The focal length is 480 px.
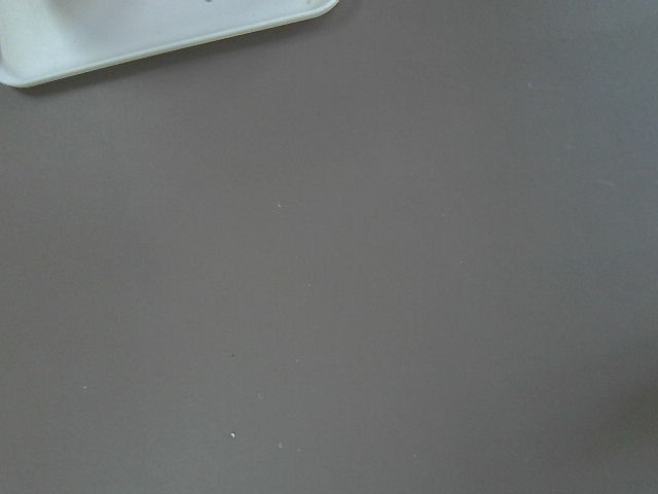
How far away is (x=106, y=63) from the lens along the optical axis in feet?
1.249

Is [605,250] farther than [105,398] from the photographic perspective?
No

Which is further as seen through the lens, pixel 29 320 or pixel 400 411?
pixel 29 320

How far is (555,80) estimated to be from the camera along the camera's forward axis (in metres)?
0.357

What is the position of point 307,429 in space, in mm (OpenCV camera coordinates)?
(-16, 136, 363)

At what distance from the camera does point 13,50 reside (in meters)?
0.393

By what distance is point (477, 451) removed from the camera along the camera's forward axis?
0.351m

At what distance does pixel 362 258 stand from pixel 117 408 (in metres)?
0.226

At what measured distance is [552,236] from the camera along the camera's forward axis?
353 millimetres

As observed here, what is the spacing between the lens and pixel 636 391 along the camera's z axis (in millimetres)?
343

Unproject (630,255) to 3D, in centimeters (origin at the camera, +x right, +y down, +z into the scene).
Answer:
(21.9, 0.4, 34.7)

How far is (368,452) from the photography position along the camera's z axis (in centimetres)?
35.8

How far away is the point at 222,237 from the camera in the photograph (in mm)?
375

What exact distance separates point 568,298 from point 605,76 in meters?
0.167

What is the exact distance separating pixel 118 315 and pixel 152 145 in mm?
138

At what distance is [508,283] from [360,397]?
139 mm

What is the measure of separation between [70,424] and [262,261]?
0.663ft

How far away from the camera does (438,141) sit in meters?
0.363

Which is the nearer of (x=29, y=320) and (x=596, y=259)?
(x=596, y=259)

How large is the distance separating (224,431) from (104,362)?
0.364 ft

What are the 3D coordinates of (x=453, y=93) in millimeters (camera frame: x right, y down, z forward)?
(95, -119, 364)
